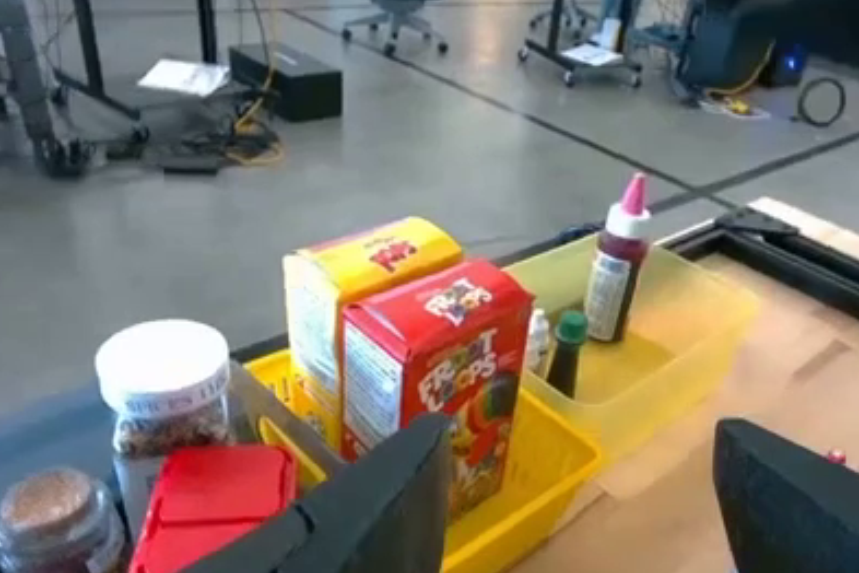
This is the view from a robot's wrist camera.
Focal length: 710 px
Prompt: If we cropped this photo down to only its right half, would the spice jar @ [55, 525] still be in it?
Response: no

Prompt: If you kept only the pixel columns with index above width / 2, would the spice jar still be visible?
Response: no

